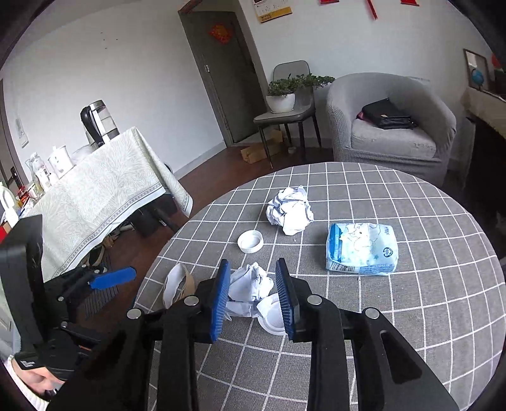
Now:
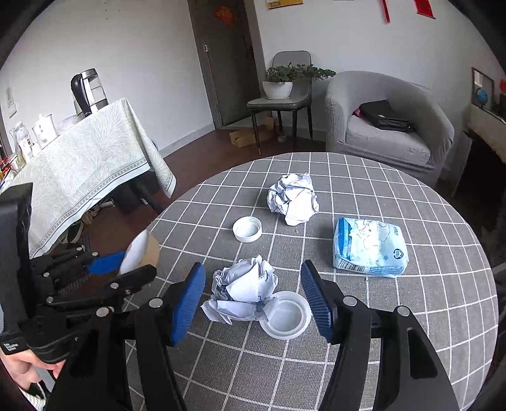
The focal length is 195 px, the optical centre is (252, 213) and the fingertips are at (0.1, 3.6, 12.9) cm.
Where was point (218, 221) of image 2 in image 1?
[226, 236]
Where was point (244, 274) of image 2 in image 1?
[239, 278]
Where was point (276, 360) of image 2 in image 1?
[273, 354]
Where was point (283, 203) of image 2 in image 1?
[279, 216]
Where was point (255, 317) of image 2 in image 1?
[251, 314]
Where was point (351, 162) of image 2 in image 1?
[349, 169]
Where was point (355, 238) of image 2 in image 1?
[346, 241]
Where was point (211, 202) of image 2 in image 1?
[219, 220]
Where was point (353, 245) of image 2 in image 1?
[343, 248]
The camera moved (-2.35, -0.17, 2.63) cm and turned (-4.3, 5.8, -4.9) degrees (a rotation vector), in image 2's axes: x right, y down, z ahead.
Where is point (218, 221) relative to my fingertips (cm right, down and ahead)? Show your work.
Same point in image 1: (226, 236)
Lens distortion: too large to triangulate
Depth ≈ 23.7 cm
Right of the camera = (x − centre x) × depth ÷ focal length = (218 − 252) × 23.7 ÷ 195 = -4.1 cm
Down from the camera = (y − centre y) × depth ÷ focal length = (221 − 213) × 23.7 ÷ 195 = 1.0 cm
Offset = (right, down, depth) − fingertips = (-4.1, 1.0, 23.7) − (0.1, 3.6, 12.9) = (-4.2, -2.6, 10.8) cm
Between the fingers? no
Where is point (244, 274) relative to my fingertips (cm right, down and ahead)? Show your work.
Same point in image 1: (239, 278)
Lens distortion: small
Without the rotation = (239, 278) rotated by (4.3, -5.8, 4.9) degrees = (215, 261)
Shift in x = 215 − 244 = -29 px
Pixels from centre = 215 − 252 = -37 px
Depth = (focal length × move right − pixels from centre × move ahead) ÷ shift = (195 × (-2.35) − (-37) × 2.63) ÷ (-29) = (-458.25 − (-97.31)) ÷ (-29) = -360.94 ÷ (-29) = 12.4 cm
Right of the camera = (x − centre x) × depth ÷ focal length = (244 − 252) × 12.4 ÷ 195 = -0.5 cm
Down from the camera = (y − centre y) × depth ÷ focal length = (274 − 213) × 12.4 ÷ 195 = 3.9 cm
Offset = (right, down, depth) − fingertips = (-0.5, 3.9, 12.4) − (0.1, 3.6, 12.9) = (-0.6, 0.3, -0.5) cm
Between the fingers? yes
